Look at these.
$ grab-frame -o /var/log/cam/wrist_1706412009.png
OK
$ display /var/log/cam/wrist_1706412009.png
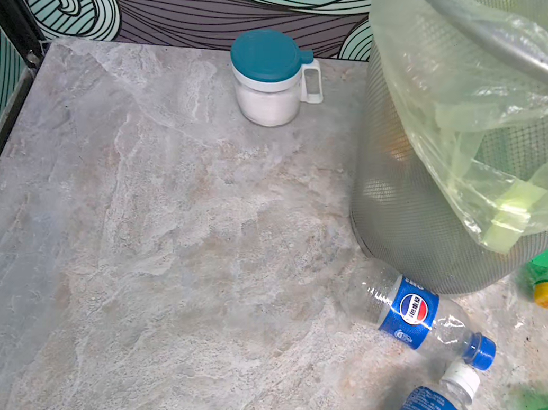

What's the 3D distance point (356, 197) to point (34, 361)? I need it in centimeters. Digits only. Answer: 33.1
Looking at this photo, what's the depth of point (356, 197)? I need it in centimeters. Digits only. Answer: 39.4
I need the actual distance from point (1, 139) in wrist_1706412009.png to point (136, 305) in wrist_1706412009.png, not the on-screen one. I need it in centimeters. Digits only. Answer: 32.8
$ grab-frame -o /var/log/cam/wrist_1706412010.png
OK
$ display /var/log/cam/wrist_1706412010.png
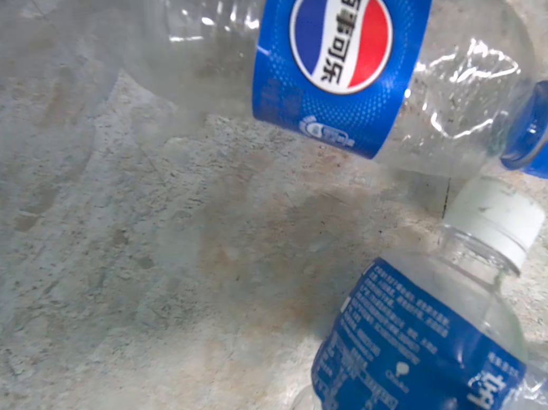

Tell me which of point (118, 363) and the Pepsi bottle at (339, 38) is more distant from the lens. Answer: point (118, 363)
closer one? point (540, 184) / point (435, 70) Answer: point (435, 70)
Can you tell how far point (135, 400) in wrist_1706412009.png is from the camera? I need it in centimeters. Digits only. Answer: 34.0
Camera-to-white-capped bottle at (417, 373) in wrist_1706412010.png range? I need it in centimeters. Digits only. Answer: 8.9
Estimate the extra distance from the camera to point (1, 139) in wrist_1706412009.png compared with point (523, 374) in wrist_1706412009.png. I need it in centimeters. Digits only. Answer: 25.1
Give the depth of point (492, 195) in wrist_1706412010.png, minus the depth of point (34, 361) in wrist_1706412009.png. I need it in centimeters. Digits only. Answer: -26.1
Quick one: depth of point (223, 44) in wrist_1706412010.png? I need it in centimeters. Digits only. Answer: 10.4
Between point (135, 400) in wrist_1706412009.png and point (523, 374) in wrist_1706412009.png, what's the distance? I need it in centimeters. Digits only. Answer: 38.0
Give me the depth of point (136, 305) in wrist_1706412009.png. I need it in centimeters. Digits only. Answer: 38.6
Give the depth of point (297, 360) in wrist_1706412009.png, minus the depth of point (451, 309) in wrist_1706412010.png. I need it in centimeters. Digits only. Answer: 25.6
